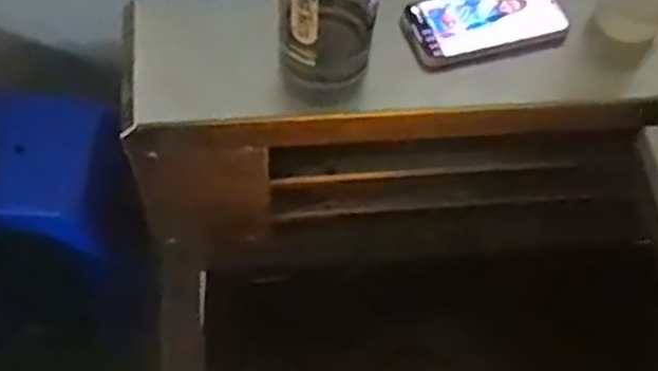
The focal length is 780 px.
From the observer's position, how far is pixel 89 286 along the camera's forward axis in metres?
1.858

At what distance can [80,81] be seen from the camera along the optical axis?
1780mm

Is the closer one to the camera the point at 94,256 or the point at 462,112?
the point at 462,112

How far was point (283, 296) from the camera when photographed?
1064 millimetres

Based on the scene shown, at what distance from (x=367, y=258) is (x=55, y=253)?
1046 millimetres

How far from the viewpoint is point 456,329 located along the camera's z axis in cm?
109.3

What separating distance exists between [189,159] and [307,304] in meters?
0.390

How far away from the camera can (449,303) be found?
1086 millimetres

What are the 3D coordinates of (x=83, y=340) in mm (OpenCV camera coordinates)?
(-594, 378, 1856)

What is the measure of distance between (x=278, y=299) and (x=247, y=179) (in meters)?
0.310

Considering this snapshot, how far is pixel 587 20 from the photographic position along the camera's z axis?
33.71 inches

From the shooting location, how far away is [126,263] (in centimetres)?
186.6

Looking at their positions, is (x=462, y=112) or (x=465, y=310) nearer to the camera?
(x=462, y=112)

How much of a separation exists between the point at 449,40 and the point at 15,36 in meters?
1.293

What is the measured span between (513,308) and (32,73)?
1.248 m

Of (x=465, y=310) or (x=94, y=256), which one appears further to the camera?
(x=94, y=256)

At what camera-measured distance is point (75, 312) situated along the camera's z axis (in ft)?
6.095

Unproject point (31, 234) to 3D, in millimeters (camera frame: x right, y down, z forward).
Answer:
(-701, 116, 1819)

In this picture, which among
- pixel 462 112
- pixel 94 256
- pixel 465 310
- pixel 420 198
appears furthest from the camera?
pixel 94 256

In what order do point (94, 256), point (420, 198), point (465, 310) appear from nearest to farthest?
point (420, 198) → point (465, 310) → point (94, 256)

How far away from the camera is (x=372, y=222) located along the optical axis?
106.0cm

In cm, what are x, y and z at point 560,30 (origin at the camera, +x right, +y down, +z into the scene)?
(23.5, -15.6, 80.2)

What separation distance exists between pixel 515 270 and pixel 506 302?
5.0 cm
